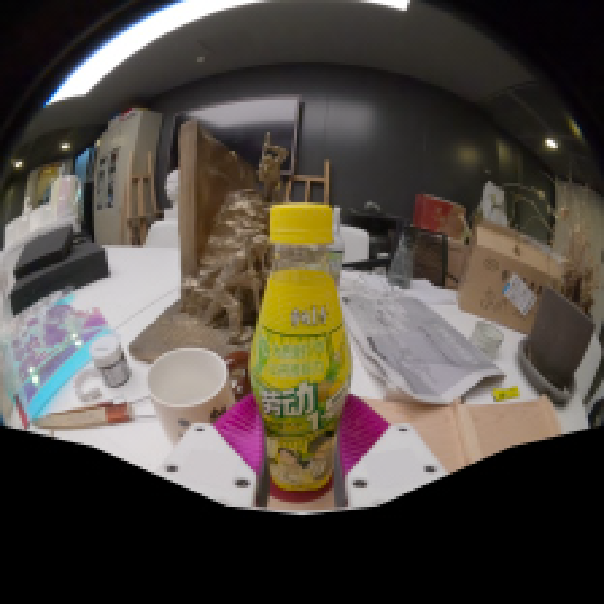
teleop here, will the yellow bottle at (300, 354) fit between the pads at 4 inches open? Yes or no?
yes
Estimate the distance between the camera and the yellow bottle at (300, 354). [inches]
about 4.0 inches
